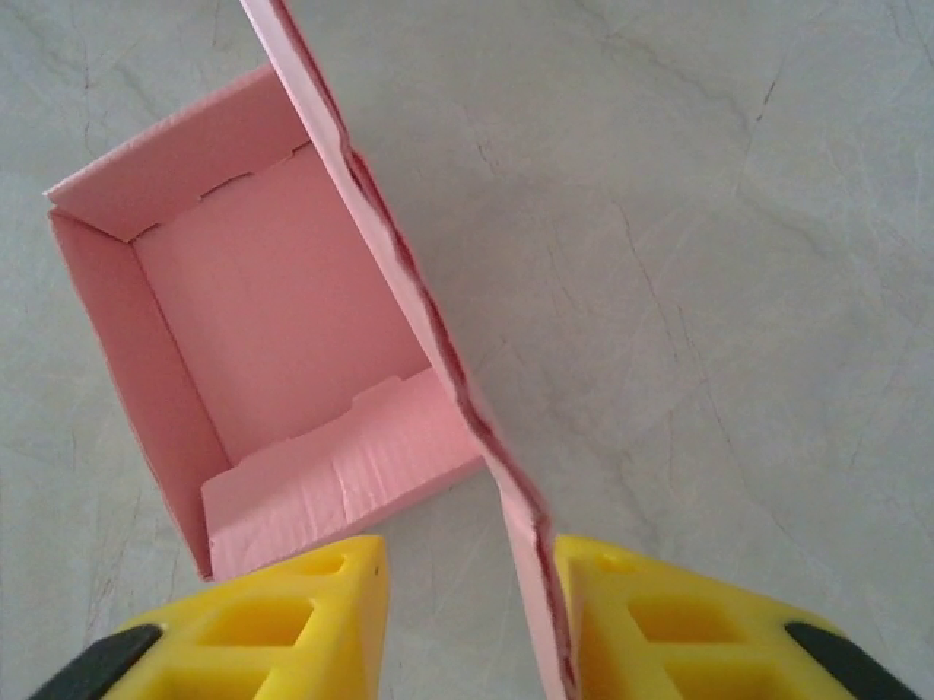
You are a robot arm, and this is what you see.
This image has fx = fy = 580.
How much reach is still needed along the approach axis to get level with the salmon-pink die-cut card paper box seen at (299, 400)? around 5.1 in
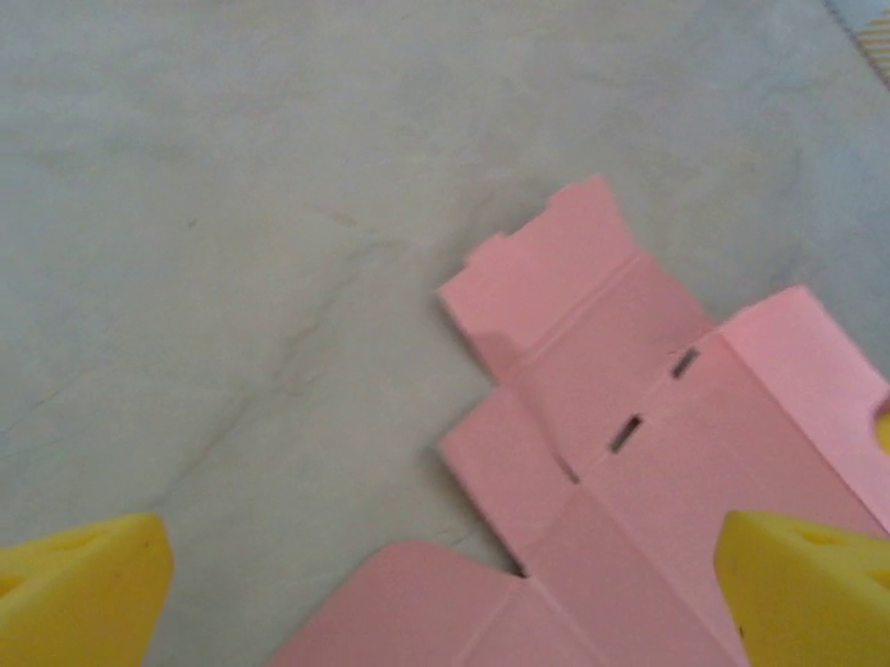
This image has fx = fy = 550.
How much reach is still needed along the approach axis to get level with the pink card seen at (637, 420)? around 4.4 in
